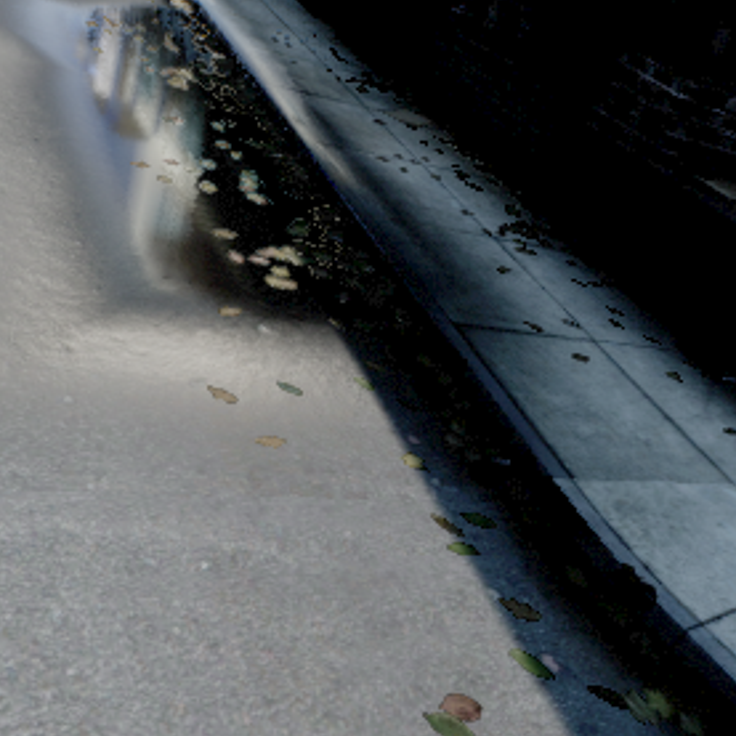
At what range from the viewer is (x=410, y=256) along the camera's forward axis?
7.26m

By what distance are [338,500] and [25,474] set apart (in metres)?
1.56

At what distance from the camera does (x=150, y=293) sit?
5703mm

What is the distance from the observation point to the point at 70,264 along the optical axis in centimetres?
569

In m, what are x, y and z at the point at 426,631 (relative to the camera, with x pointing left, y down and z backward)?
(-0.27, 1.22, -3.84)

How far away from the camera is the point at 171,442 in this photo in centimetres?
442

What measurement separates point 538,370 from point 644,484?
124 centimetres

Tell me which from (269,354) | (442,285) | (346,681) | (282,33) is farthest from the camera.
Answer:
(282,33)

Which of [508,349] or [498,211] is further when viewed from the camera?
[498,211]

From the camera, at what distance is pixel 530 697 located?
3.69 m

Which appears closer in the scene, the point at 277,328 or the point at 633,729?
the point at 633,729

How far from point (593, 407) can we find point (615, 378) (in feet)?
2.12

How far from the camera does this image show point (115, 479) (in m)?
4.03

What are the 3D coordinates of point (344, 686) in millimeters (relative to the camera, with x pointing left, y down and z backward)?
(99, 1326, -3409)

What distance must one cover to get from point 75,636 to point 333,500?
160cm

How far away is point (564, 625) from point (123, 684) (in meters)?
2.19

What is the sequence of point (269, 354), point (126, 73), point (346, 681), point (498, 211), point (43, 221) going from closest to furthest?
1. point (346, 681)
2. point (269, 354)
3. point (43, 221)
4. point (498, 211)
5. point (126, 73)

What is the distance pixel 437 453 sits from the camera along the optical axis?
16.9 feet

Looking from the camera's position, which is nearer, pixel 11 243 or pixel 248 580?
pixel 248 580

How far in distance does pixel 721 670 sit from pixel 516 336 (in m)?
3.10

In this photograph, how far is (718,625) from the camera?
425 centimetres

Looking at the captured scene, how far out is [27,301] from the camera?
5134 mm

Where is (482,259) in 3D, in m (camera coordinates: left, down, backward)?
(-1.02, -0.94, -7.78)
